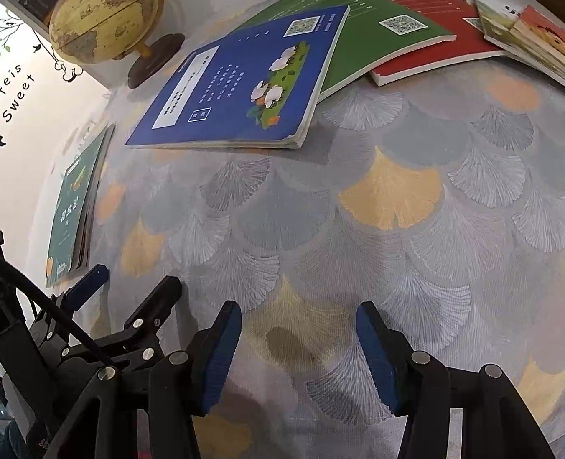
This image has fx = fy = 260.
Is the camera closer to the surface at (x=111, y=230) than to the surface at (x=212, y=192)? Return a boolean.

False

Is the camera closer to the surface at (x=282, y=419) than to the surface at (x=289, y=21)? Return a boolean.

True

Is the camera closer to the surface at (x=296, y=277) than to the surface at (x=222, y=74)? Return a boolean.

True

The surface at (x=327, y=217) — depth? [meters] Leave out the unit.

0.140

How far from the surface at (x=282, y=419) is the surface at (x=222, y=74)? [meters] Leave out the unit.

0.275

